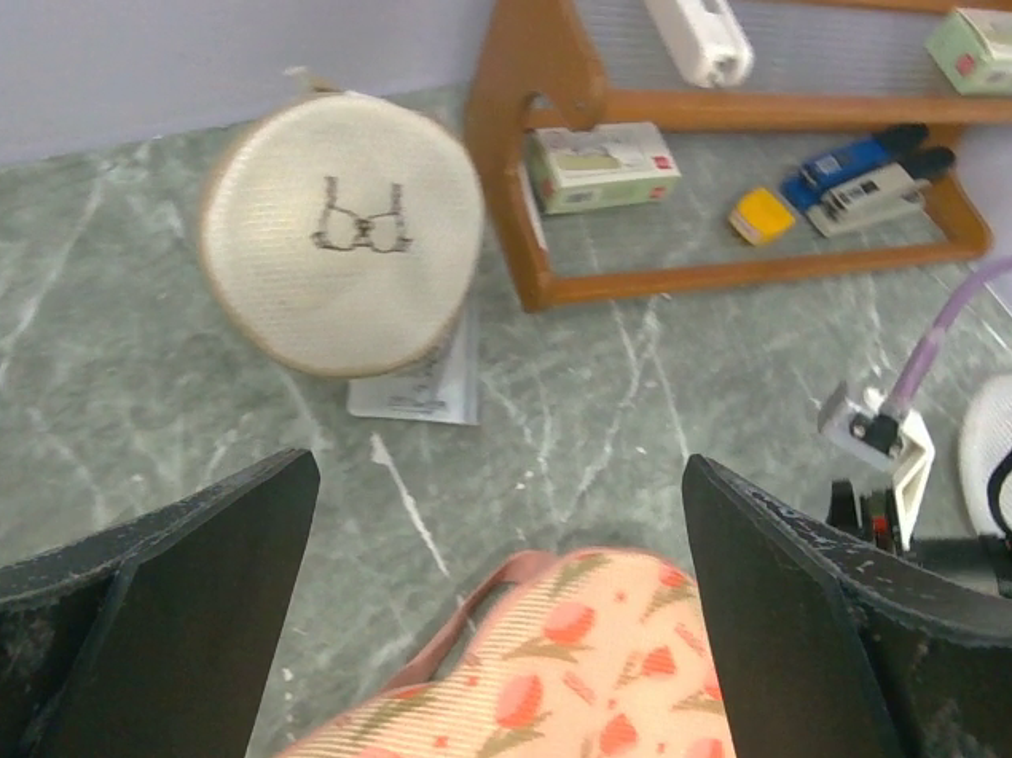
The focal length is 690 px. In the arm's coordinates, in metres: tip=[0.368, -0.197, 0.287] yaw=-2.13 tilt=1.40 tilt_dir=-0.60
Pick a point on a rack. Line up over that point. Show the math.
Rack: pixel (576, 72)
Where the gripper would land: (396, 652)
Error right in the picture ≈ 0.059 m
Error up in the picture ≈ 0.289 m
Picture right, in the arm's axes = (cos(yaw), sin(yaw)) = (cos(-2.13), sin(-2.13)) = (-0.531, -0.848)
Picture up, in the arm's axes = (-sin(yaw), cos(yaw)) = (0.848, -0.531)
Move = error right × picture right + error up × picture up = 0.059 × (-0.531, -0.848) + 0.289 × (0.848, -0.531) = (0.214, -0.203) m
Target = tip + move = (0.368, -0.197) + (0.214, -0.203) = (0.582, -0.400) m
Length of the move = √(0.214² + (-0.203)²) = 0.295 m
Lined up before the move (within 0.02 m)? 0.295 ≥ 0.02, so no
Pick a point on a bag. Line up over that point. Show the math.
Bag: pixel (580, 683)
Where the gripper would land: (396, 652)
Error right in the picture ≈ 0.094 m
Error up in the picture ≈ -0.018 m
Picture right, in the arm's axes = (cos(yaw), sin(yaw)) = (cos(-2.13), sin(-2.13)) = (-0.531, -0.848)
Picture up, in the arm's axes = (-sin(yaw), cos(yaw)) = (0.848, -0.531)
Move = error right × picture right + error up × picture up = 0.094 × (-0.531, -0.848) + (-0.018) × (0.848, -0.531) = (-0.065, -0.070) m
Target = tip + move = (0.368, -0.197) + (-0.065, -0.070) = (0.303, -0.267) m
Length of the move = √((-0.065)² + (-0.070)²) = 0.096 m
Lined up before the move (within 0.02 m)? 0.096 ≥ 0.02, so no
